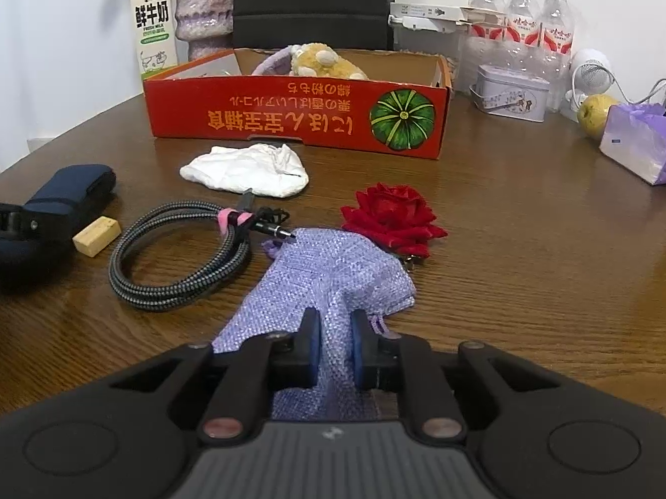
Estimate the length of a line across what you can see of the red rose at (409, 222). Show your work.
Real size: about 5.3 cm
Edges: (356, 198), (440, 237)
Apparent size = sqrt((440 - 356)^2 + (237 - 198)^2) = 93 px
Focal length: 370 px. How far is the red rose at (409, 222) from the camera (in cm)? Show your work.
Depth = focal length * real size / apparent size = 370 * 5.3 / 93 = 21.1 cm
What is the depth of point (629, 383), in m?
0.13
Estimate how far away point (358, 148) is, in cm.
34.8
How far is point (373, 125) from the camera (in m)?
0.33
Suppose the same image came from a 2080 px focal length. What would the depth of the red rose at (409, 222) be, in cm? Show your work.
Depth = focal length * real size / apparent size = 2080 * 5.3 / 93 = 118.5 cm
